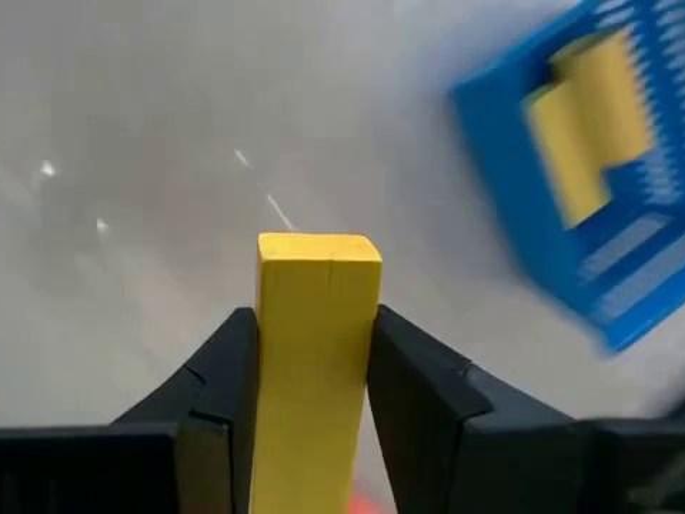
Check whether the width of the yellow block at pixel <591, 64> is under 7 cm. Yes
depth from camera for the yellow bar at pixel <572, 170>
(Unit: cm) 22.3 cm
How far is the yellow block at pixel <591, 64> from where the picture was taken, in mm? 200 mm
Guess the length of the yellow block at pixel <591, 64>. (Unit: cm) 6.3 cm
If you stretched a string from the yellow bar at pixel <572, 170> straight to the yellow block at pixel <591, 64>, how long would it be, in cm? 4.9 cm
